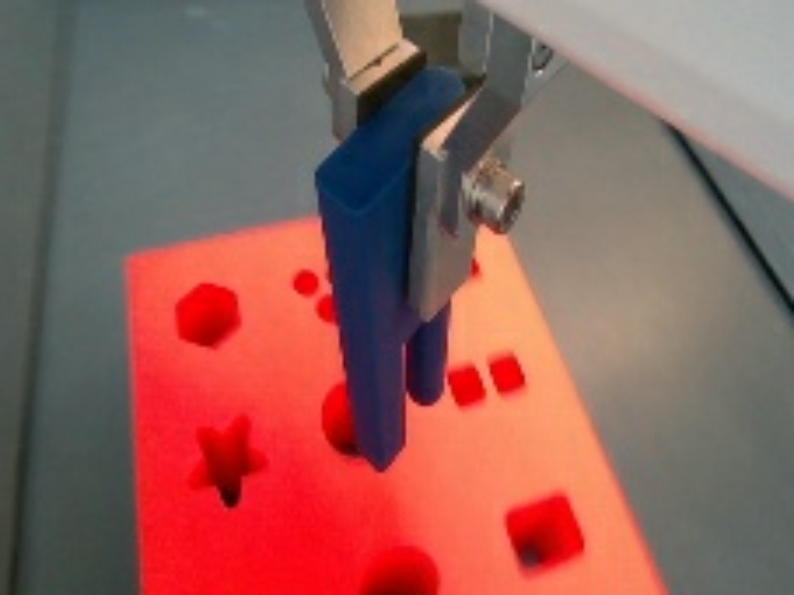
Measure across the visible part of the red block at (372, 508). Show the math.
Real size ≈ 23.4 cm
Edges: (136, 521), (622, 495)
Size in pixels = √((622 − 136)² + (521 − 495)²) = 487 px
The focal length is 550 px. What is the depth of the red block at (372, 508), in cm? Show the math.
Depth = focal length × real size / size in pixels = 550 × 23.4 / 487 = 26.4 cm
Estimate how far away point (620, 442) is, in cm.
34.7
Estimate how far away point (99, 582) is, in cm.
28.3
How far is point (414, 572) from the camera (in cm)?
26.3
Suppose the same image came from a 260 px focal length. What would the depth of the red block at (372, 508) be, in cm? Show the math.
Depth = focal length × real size / size in pixels = 260 × 23.4 / 487 = 12.5 cm
